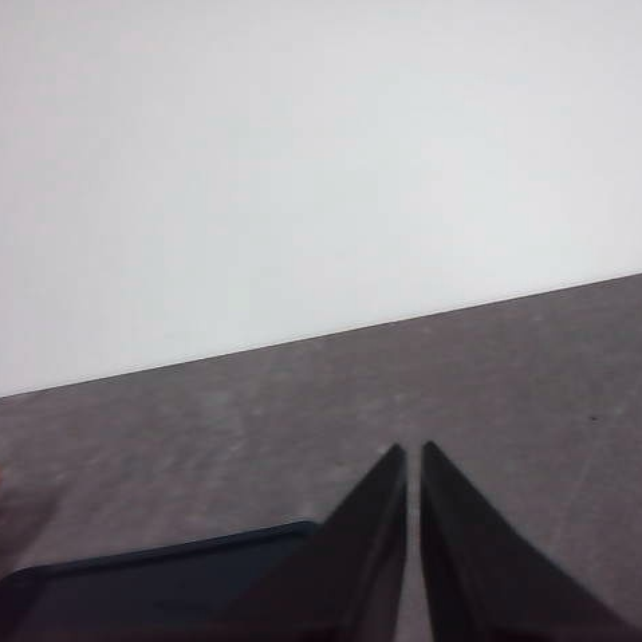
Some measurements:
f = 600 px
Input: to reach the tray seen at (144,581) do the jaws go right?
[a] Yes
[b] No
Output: b
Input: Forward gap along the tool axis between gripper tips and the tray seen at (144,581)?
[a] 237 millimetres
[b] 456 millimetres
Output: a
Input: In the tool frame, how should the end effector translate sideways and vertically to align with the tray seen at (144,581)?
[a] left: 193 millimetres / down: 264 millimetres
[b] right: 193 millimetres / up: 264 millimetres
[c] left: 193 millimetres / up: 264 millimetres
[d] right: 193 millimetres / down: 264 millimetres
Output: a
